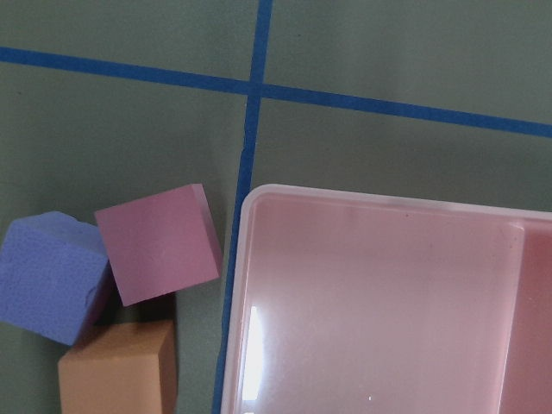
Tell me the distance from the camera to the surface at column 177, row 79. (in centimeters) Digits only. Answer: 28.9
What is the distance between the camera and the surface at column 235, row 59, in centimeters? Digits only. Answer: 29.1
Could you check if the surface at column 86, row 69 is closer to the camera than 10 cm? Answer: No.
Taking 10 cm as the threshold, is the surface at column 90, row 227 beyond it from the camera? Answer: Yes.
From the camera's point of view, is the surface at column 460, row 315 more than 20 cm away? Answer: Yes.
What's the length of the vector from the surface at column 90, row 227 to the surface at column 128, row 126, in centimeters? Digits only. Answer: 7.7
